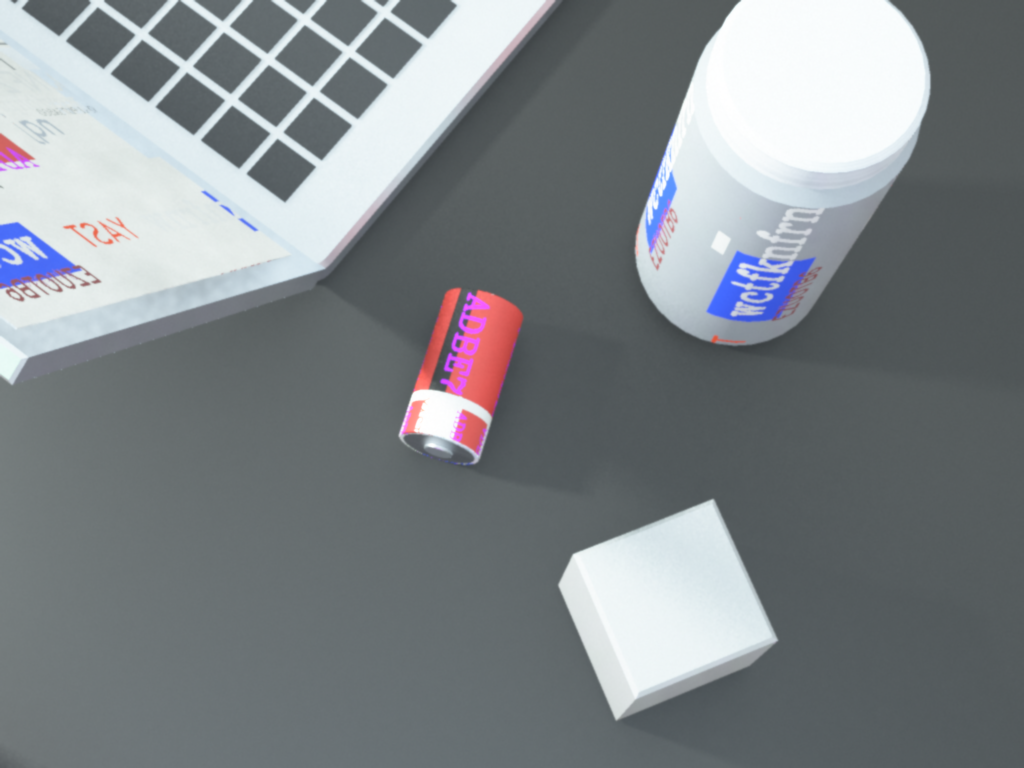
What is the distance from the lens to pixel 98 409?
624 millimetres

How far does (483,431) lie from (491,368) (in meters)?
0.02

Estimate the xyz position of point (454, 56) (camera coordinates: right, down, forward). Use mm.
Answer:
(-19, -110, 659)

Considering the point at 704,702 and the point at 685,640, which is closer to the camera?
the point at 685,640

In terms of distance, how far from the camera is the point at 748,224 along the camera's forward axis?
0.55 meters

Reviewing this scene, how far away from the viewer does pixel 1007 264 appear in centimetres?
66.5

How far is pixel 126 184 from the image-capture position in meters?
0.59

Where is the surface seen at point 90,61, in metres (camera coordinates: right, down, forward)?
(-0.139, -0.106, 0.648)

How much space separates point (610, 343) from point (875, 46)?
0.15 m

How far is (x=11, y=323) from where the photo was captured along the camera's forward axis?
0.46 m

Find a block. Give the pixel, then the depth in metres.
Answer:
[665, 609], 0.572 metres

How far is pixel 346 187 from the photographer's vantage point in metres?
0.64

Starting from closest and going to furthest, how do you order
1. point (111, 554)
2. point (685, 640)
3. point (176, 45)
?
1. point (685, 640)
2. point (111, 554)
3. point (176, 45)

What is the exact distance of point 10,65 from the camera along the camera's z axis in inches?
24.48

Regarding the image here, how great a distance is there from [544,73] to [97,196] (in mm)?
176

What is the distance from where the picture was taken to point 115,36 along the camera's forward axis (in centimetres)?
65.0

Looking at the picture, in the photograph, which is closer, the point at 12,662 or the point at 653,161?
the point at 12,662

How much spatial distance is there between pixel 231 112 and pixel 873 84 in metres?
0.22

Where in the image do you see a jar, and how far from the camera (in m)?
(779,162), 0.518 m
